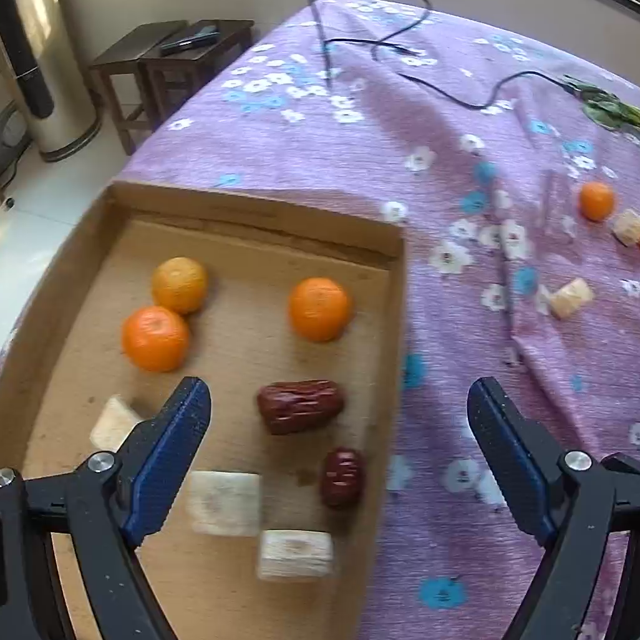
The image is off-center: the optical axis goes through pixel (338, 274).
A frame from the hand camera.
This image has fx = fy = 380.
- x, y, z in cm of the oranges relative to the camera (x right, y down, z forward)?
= (-1.1, 1.6, 20.1)
